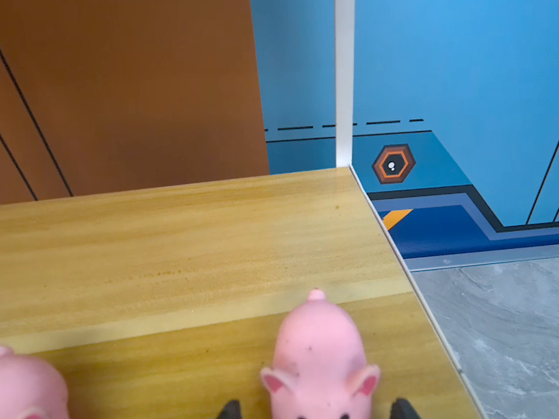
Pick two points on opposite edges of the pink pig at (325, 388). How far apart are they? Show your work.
Physical size ≈ 2.9 cm
Endpoints: (267, 367), (371, 405)
Size in pixels = √((371 − 267)² + (405 − 367)²) = 111 px
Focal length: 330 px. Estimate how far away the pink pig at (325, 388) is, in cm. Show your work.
Depth = focal length × physical size / size in pixels = 330 × 2.9 / 111 = 8.6 cm
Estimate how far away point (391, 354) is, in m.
0.124
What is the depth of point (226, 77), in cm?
29.3
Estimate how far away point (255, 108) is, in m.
0.311
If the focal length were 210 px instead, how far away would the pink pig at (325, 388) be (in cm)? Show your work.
Depth = focal length × physical size / size in pixels = 210 × 2.9 / 111 = 5.5 cm
